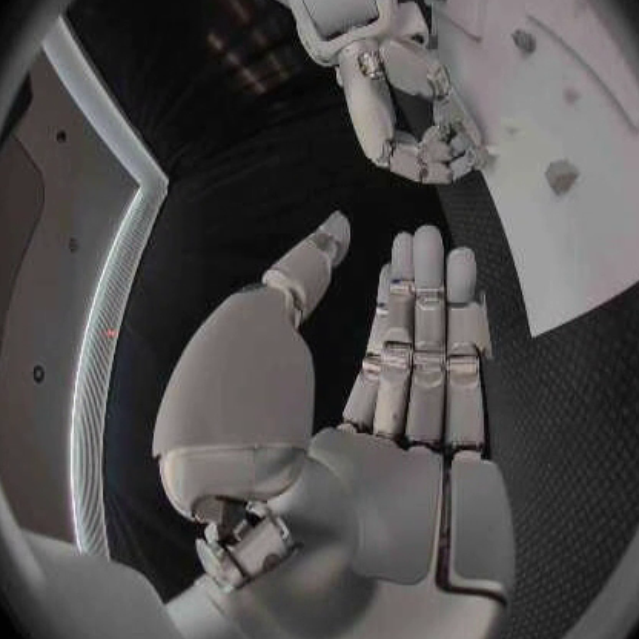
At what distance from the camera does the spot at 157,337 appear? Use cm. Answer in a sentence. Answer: From where the picture was taken, the spot at 157,337 is about 94.4 cm away.
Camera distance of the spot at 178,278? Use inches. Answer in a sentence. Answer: The spot at 178,278 appears at a camera distance of 40.6 in.
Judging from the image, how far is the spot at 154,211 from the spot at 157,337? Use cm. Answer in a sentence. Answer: A straight line from the spot at 154,211 to the spot at 157,337 would be 93.1 cm long.
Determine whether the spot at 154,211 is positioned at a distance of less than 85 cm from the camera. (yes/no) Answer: No.
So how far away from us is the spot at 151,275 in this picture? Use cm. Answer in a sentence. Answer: The spot at 151,275 has a depth from the camera of 111.6 cm.
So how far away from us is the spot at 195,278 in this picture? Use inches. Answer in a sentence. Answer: Looking through the camera, the spot at 195,278 is about 39.2 in away.
